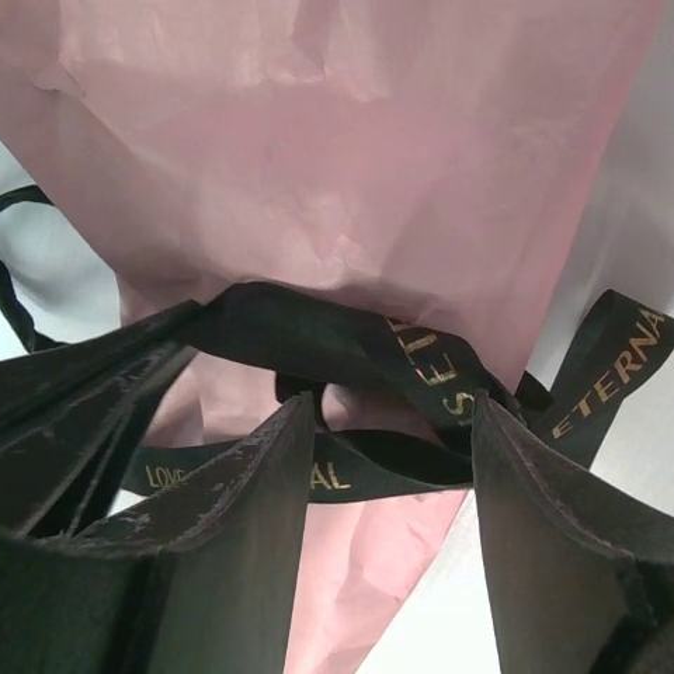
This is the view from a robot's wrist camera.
Q: What left-right shift would put the TCP in line with the black ribbon, in millimeters? Tell me briefly.
A: Roughly 34 millimeters to the left.
Q: find the forward offset of the black ribbon from the fingertips along the approach axis
Answer in millimeters. Tell me briefly.
A: Close to 24 millimeters.
Q: Project the fingertip-to-pink paper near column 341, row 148 vector onto the approach axis: how long is it, in millimeters? Tell me briefly.
A: Roughly 46 millimeters ahead of the tips.
Q: Does aligning the hand with the pink paper involve moving right? (Y/N)
A: N.
